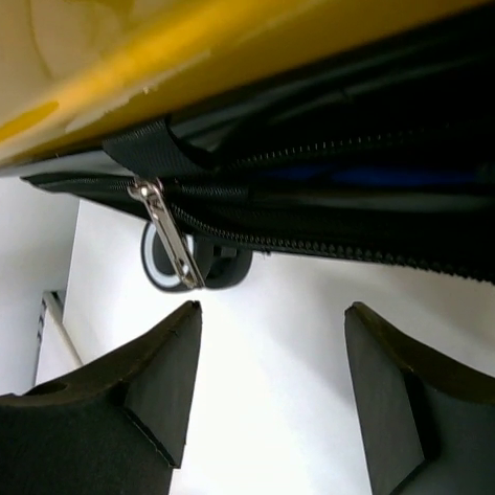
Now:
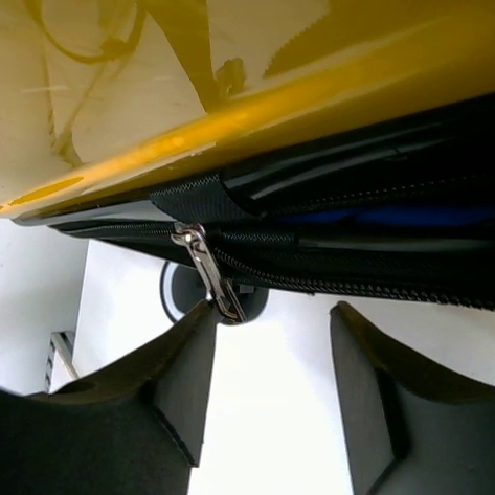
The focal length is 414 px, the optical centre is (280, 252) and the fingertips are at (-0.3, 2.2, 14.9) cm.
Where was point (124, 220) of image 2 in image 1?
[83, 172]
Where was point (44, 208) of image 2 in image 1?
[10, 157]
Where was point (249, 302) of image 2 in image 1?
[232, 267]
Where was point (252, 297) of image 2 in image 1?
[235, 261]
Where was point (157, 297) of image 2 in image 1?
[139, 259]
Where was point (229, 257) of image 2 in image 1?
[185, 214]
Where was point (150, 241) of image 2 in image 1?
[111, 195]
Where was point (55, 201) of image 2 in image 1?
[18, 148]
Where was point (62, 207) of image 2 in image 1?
[25, 156]
